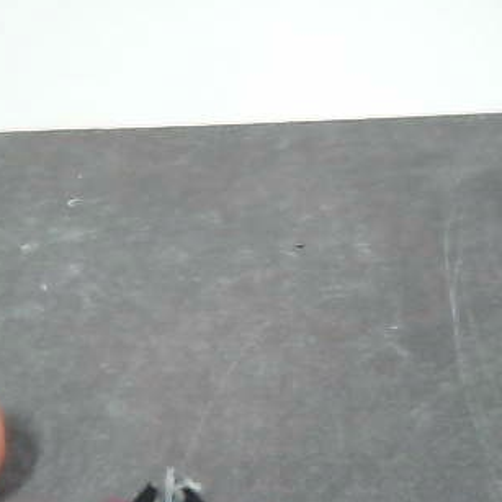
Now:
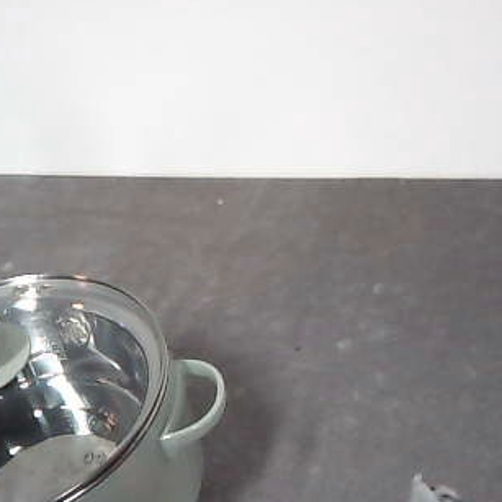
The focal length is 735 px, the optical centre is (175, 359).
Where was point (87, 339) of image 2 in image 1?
out of view
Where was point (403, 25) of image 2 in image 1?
out of view
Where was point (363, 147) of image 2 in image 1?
[53, 94]
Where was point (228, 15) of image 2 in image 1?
out of view
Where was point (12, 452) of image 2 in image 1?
out of view
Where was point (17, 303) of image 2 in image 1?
out of view
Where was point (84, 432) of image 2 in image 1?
out of view
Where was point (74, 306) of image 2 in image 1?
out of view
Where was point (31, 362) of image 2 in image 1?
out of view
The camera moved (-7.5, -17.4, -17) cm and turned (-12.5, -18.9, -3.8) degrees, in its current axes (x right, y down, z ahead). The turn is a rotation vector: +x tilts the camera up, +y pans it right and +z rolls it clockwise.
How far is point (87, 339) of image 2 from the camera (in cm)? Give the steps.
Match in image 1: out of view, so can't triangulate
Depth by eye ~ 56.0 cm
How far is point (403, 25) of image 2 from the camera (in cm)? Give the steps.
Match in image 1: out of view, so can't triangulate
Depth by eye ~ 70.9 cm
